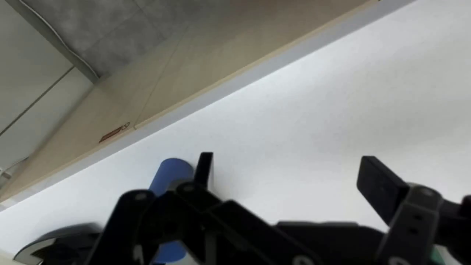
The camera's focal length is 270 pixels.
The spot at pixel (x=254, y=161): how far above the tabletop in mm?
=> 0 mm
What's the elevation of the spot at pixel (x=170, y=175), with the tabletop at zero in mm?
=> 42 mm
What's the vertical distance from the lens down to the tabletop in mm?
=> 322 mm
